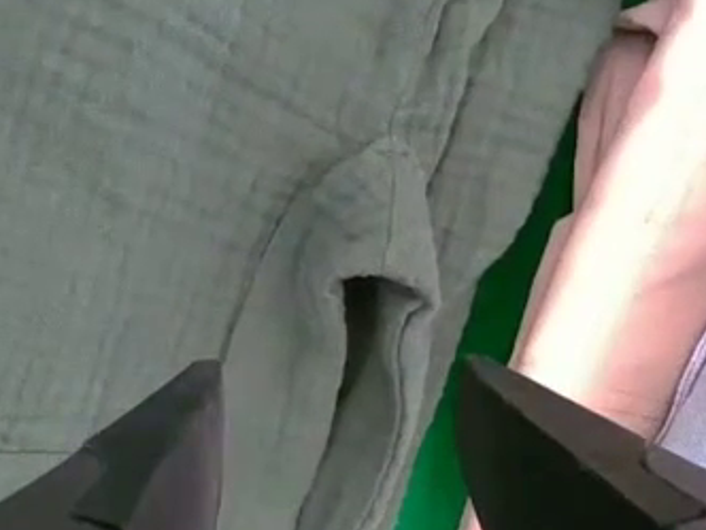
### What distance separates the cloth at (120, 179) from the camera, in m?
0.183m

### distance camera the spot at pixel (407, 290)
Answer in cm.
20.9cm

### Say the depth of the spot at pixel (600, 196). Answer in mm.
220mm

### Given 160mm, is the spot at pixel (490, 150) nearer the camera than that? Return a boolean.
false

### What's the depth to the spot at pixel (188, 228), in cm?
19.6cm

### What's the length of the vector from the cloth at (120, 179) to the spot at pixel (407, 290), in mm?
89mm

